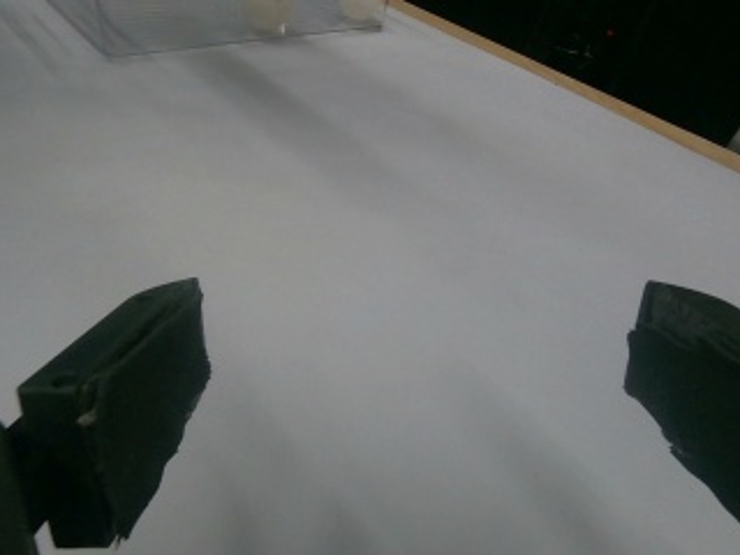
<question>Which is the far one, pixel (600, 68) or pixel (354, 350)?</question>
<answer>pixel (600, 68)</answer>
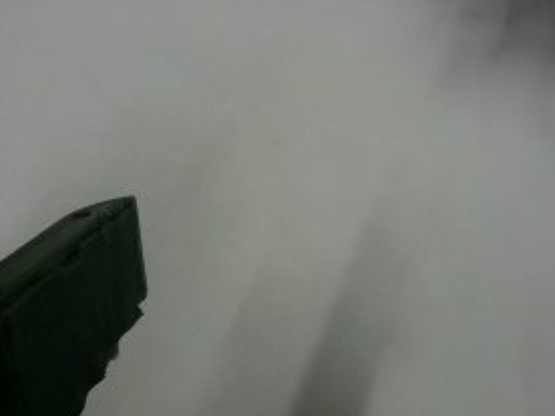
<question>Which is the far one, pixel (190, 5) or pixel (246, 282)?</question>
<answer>pixel (190, 5)</answer>
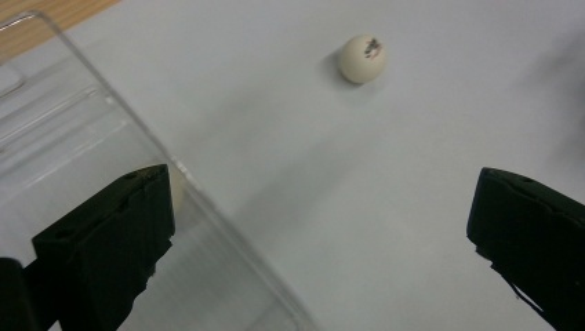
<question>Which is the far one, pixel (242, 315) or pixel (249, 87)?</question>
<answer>pixel (249, 87)</answer>
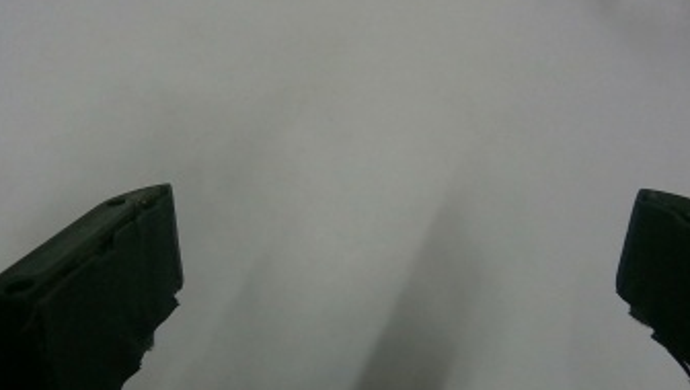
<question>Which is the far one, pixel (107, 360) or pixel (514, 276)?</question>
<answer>pixel (514, 276)</answer>
